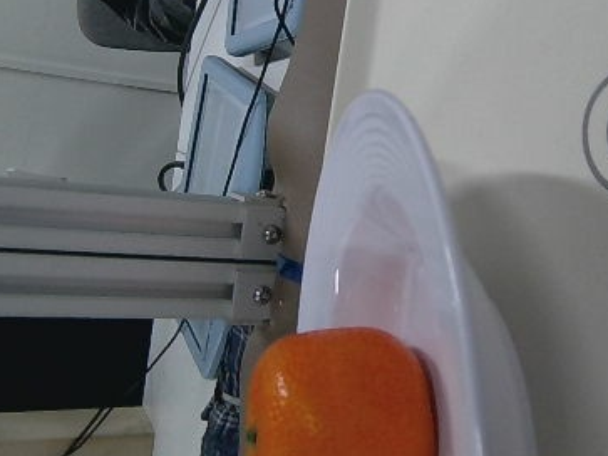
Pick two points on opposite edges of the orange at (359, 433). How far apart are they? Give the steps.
Real size ≈ 4.9 cm
Edge pixels: (248, 433), (437, 433)
Apparent size = 437 - 248 = 189 px
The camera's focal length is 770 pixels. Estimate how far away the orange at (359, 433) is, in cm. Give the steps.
Distance = focal length · real size / apparent size = 770 · 4.9 / 189 = 20.0 cm
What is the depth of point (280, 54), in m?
0.757
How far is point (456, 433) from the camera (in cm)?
14.1
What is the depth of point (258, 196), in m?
0.417
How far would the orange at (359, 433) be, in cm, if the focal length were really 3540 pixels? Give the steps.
Distance = focal length · real size / apparent size = 3540 · 4.9 / 189 = 91.8 cm
